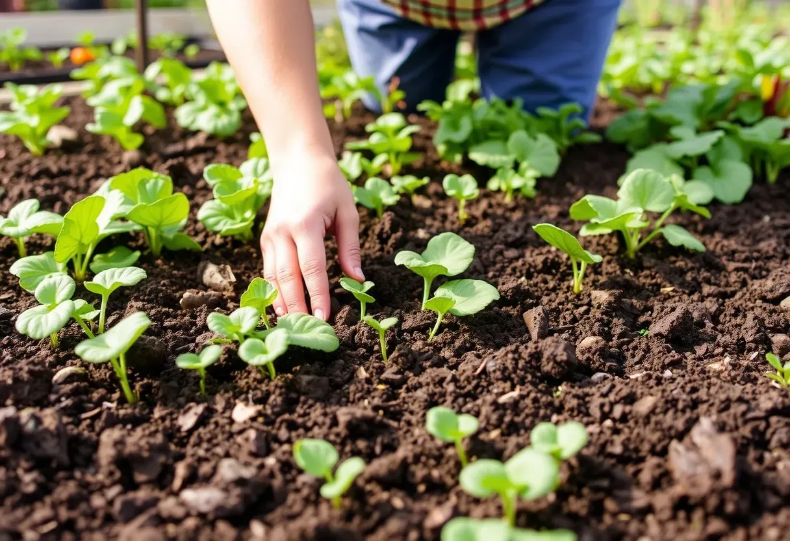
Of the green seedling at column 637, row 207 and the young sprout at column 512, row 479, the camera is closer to the young sprout.
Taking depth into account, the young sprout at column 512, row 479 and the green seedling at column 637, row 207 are 38.6 cm apart.
